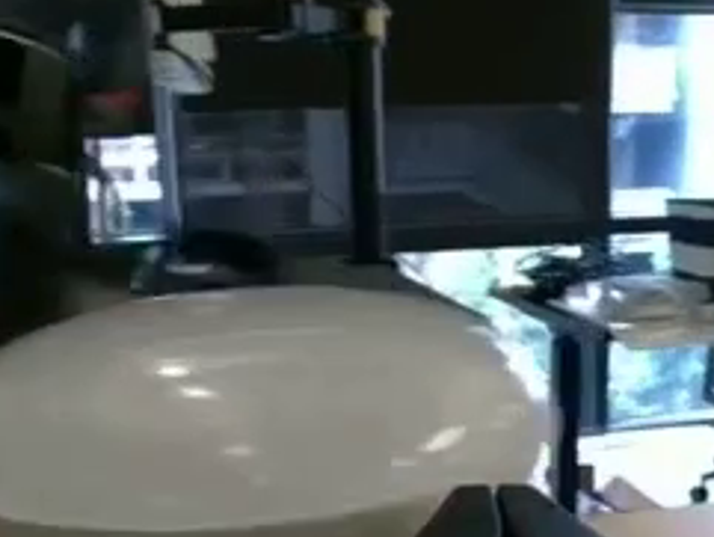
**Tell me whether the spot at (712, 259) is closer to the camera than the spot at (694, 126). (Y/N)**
Y.

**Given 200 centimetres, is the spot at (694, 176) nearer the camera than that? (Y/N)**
N.

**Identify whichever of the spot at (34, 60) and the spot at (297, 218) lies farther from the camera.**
spot at (297, 218)

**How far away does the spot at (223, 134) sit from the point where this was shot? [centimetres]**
318

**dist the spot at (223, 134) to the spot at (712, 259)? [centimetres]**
166

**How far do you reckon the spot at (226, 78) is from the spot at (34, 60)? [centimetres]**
296

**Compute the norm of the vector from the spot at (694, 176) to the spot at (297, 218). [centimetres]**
145

